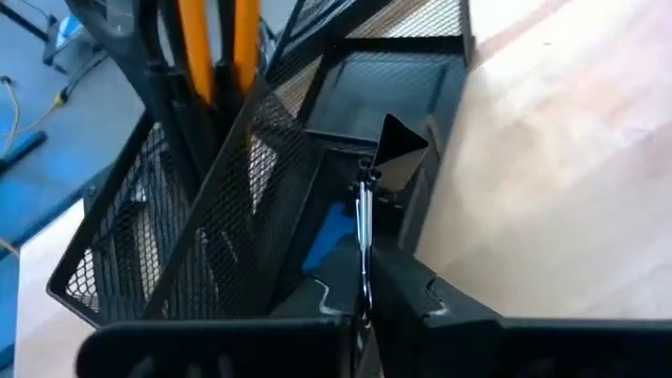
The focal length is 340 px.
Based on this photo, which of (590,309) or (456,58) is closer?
(590,309)

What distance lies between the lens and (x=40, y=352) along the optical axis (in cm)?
26.2

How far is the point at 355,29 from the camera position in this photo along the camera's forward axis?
257 millimetres

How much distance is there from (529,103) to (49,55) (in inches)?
132.31

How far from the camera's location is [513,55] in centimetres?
20.4

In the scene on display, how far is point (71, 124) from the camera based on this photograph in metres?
2.19

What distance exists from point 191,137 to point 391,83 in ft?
0.45

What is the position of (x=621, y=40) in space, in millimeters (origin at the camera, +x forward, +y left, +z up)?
(183, -154, 83)

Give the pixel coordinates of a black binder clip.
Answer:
(397, 147)

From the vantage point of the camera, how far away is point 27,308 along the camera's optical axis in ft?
0.95

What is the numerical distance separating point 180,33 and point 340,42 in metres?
0.15

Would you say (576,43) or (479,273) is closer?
(479,273)

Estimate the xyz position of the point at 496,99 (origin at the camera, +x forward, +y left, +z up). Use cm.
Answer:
(19.7, -9.2, 5.4)

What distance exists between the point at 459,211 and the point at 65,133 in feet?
9.00

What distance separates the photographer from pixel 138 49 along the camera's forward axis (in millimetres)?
128

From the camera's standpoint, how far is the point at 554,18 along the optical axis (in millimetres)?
203

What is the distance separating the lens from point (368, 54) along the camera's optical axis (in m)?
0.24

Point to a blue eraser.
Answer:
(328, 239)

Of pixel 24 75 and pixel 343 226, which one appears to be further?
pixel 24 75
